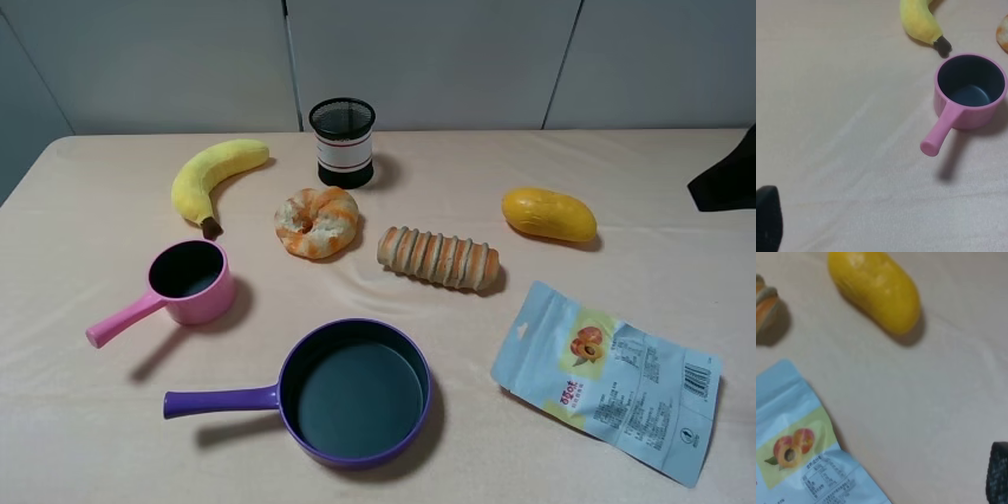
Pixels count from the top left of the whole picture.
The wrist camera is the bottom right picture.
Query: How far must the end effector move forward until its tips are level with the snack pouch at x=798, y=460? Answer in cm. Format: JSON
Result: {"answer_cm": 17.4}
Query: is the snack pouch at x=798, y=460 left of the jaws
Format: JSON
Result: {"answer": true}
